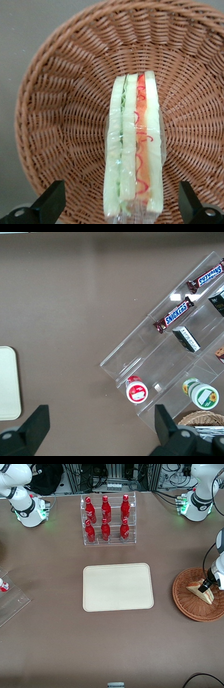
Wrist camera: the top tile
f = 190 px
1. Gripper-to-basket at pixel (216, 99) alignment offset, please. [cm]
Just 11.2 centimetres right and 6.7 centimetres up.
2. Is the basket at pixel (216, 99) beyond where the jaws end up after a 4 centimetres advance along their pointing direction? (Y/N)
Y.
